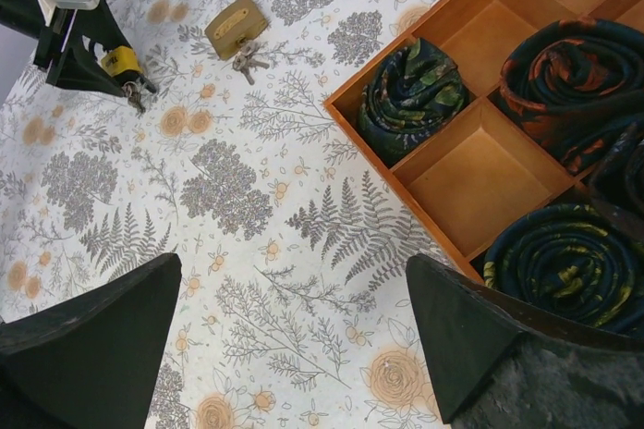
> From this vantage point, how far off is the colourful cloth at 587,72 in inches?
Measured from the camera, the colourful cloth at 587,72 is 9.3 inches away.
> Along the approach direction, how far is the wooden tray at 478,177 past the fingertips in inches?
Moving straight along its axis, the tool tip reaches the level of the wooden tray at 478,177 after 5.6 inches.
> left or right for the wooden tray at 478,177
To reach the wooden tray at 478,177, the hand has to go right.
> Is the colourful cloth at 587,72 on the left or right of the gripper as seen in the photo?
For alignment with the colourful cloth at 587,72, the direction of travel is right.
